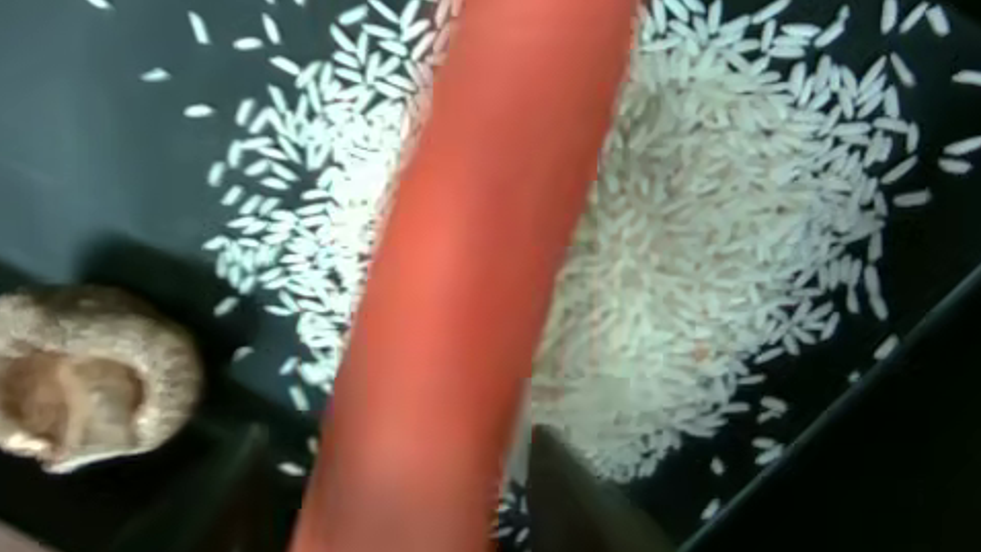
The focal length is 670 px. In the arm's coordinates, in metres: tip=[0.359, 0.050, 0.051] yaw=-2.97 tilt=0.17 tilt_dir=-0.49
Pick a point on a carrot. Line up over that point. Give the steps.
Carrot: pixel (460, 222)
Spot straight below the gripper: (409, 387)
Error right in the picture ≈ 0.007 m
Error up in the picture ≈ 0.026 m
Picture right, in the arm's axes = (cos(yaw), sin(yaw)) = (cos(-2.97), sin(-2.97)) = (-0.985, -0.171)
Picture up, in the arm's axes = (-sin(yaw), cos(yaw)) = (0.171, -0.985)
Move = error right × picture right + error up × picture up = 0.007 × (-0.985, -0.171) + 0.026 × (0.171, -0.985) = (-0.002, -0.027) m
Target = tip + move = (0.359, 0.050) + (-0.002, -0.027) = (0.357, 0.023) m
Length of the move = √((-0.002)² + (-0.027)²) = 0.027 m
Lined up already (within 0.02 m)? 0.027 ≥ 0.02, so no
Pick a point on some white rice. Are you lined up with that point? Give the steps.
White rice: pixel (709, 222)
Spot straight below the gripper: (409, 387)
Error right in the picture ≈ 0.056 m
Error up in the picture ≈ 0.019 m
Picture right, in the arm's axes = (cos(yaw), sin(yaw)) = (cos(-2.97), sin(-2.97)) = (-0.985, -0.171)
Picture up, in the arm's axes = (-sin(yaw), cos(yaw)) = (0.171, -0.985)
Move = error right × picture right + error up × picture up = 0.056 × (-0.985, -0.171) + 0.019 × (0.171, -0.985) = (-0.052, -0.028) m
Target = tip + move = (0.359, 0.050) + (-0.052, -0.028) = (0.307, 0.022) m
Length of the move = √((-0.052)² + (-0.028)²) = 0.059 m
Lined up (within 0.02 m)? 0.059 ≥ 0.02, so no
